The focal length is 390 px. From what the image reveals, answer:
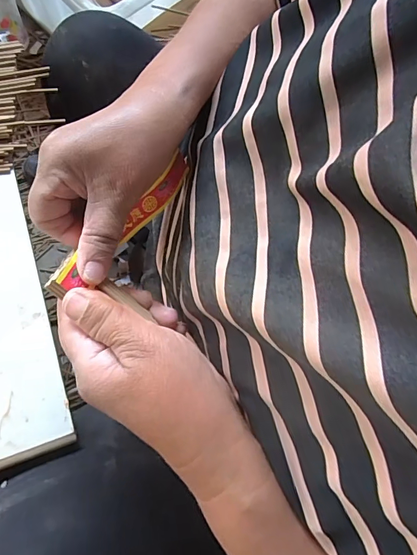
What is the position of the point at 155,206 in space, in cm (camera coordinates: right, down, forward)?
(-3.5, -4.6, 23.6)

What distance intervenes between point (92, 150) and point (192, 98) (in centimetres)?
6.9

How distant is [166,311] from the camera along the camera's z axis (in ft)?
0.794

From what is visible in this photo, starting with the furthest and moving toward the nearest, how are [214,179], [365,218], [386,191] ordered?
[214,179], [365,218], [386,191]

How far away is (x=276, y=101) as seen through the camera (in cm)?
18.7

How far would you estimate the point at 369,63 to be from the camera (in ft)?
0.529

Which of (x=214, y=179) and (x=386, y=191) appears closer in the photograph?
(x=386, y=191)

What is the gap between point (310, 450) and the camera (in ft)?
0.666

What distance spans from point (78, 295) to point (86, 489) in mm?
197

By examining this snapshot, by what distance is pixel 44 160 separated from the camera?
0.187m

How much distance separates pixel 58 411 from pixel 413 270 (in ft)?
0.968

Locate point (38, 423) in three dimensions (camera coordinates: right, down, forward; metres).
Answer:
(-0.147, 0.120, 0.335)

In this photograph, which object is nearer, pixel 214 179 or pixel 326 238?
pixel 326 238

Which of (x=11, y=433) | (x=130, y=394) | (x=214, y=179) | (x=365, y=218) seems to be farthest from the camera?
(x=11, y=433)

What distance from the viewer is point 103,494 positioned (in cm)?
32.6

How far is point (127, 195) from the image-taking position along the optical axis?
202 millimetres

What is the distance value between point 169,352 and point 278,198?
0.308 feet

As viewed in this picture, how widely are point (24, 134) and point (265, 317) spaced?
0.324 meters

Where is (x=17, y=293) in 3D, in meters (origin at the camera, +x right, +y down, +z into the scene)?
(-0.179, 0.014, 0.341)

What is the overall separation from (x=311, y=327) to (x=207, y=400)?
5.9 centimetres

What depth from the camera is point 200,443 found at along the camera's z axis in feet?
0.639

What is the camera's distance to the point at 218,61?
0.231 m

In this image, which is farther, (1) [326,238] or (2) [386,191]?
(1) [326,238]
